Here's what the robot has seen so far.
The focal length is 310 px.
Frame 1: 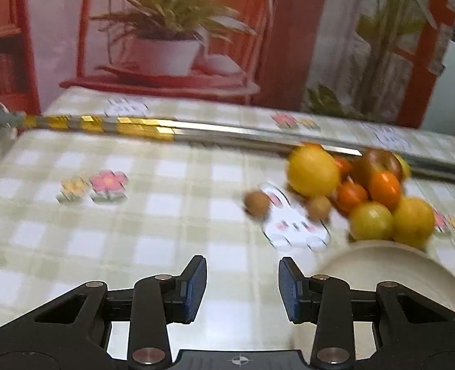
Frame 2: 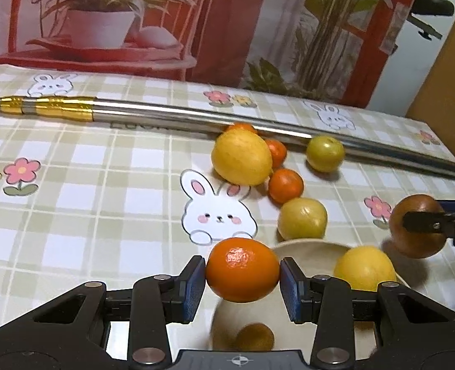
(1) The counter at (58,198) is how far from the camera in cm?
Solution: 26.3
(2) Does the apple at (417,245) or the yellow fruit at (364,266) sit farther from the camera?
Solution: apple
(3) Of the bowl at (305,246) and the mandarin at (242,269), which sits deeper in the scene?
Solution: bowl
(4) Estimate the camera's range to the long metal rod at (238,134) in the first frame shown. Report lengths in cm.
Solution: 40.7
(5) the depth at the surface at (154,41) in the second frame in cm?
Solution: 59.9
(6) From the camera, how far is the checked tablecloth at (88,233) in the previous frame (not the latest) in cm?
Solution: 27.8
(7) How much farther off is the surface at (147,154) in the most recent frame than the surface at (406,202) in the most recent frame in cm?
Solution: 7.0
